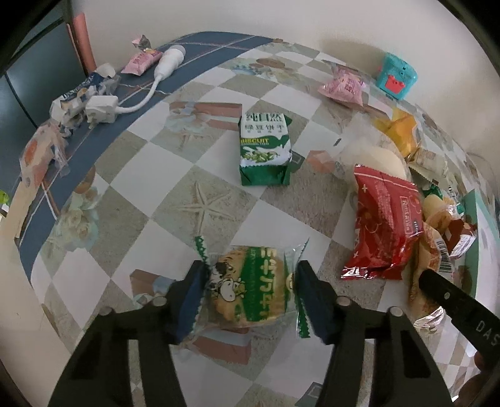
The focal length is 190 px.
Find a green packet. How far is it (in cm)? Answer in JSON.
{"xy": [264, 139], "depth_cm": 14.6}
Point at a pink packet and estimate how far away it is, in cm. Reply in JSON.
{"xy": [346, 86], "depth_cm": 18.9}
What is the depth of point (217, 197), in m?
0.15
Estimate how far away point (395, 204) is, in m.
0.11
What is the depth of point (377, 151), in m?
0.14
